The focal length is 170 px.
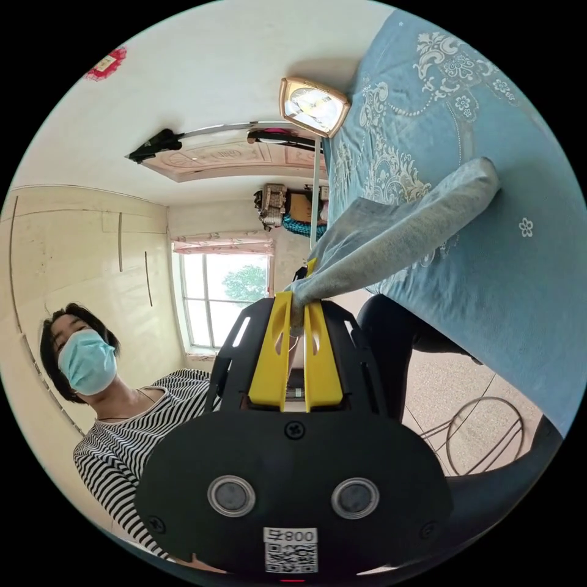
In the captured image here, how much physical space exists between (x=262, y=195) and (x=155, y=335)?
3.813 meters

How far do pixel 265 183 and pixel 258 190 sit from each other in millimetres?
354

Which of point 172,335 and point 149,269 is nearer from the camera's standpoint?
point 149,269

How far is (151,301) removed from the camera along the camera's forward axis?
3059 millimetres

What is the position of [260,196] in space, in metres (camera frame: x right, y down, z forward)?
(-0.563, -1.632, 2.427)

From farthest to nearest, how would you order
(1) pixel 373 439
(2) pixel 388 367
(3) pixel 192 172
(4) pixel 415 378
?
(3) pixel 192 172
(4) pixel 415 378
(2) pixel 388 367
(1) pixel 373 439

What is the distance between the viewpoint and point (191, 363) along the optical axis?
4367 millimetres

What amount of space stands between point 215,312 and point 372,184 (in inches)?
179.79

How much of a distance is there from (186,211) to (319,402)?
4515 millimetres

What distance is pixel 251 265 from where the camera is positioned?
380.2 cm

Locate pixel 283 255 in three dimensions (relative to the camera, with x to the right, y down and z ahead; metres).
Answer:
(-0.273, -0.930, 3.627)

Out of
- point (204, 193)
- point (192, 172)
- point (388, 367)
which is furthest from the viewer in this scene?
point (204, 193)

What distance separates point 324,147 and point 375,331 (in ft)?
4.369

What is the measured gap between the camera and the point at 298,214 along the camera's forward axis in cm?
257.5

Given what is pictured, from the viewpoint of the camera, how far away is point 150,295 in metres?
3.002

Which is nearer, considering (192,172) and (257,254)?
(192,172)

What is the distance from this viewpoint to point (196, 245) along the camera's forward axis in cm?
343.4

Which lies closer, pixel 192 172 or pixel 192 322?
pixel 192 172

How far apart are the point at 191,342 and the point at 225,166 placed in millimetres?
4727

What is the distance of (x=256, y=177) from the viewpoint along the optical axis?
2102 millimetres

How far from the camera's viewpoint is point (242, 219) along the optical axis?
3.312 m

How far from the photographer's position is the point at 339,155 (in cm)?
80.6

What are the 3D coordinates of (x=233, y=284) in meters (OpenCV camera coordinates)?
(-1.514, -0.366, 4.007)
